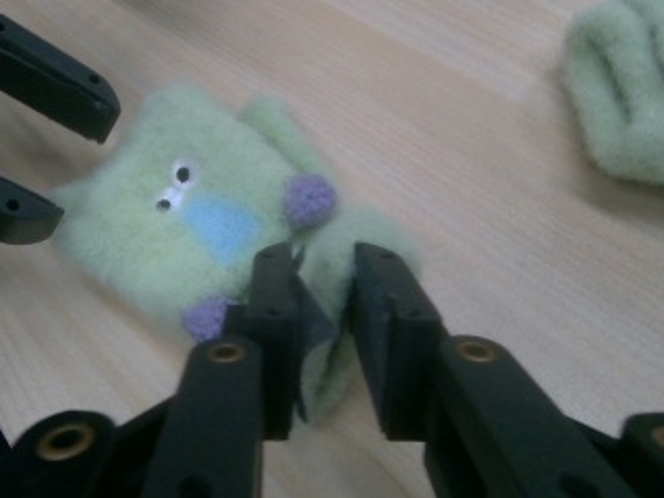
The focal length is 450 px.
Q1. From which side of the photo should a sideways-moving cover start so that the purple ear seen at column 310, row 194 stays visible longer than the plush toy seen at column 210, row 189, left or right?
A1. left

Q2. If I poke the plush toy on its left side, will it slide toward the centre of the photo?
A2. yes

